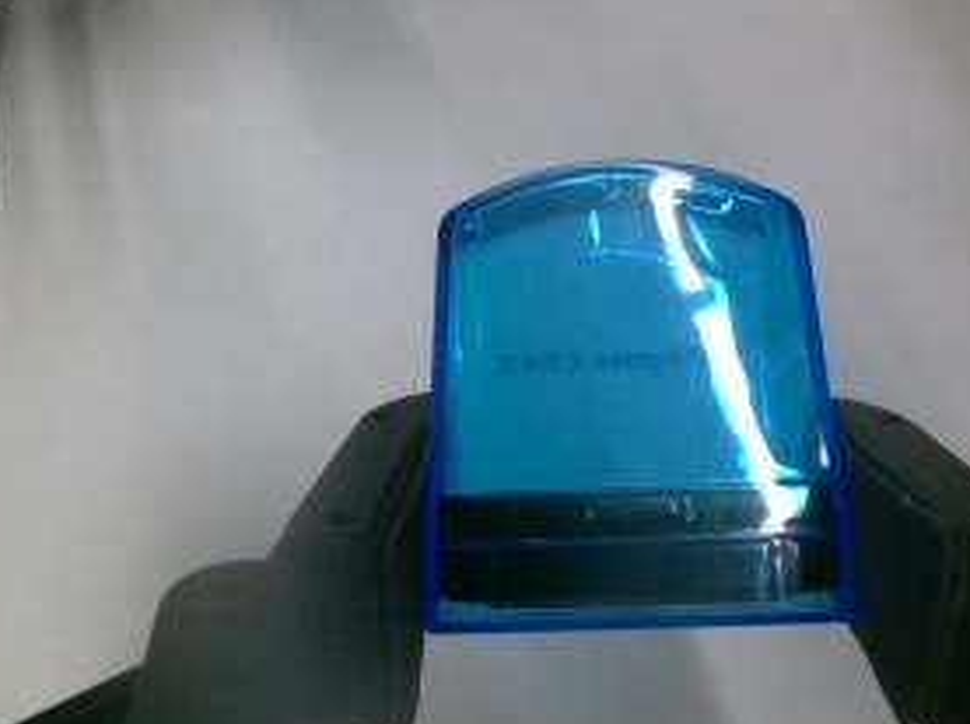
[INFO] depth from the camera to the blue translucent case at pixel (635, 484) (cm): 8.0
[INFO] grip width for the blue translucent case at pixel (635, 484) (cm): 4.4
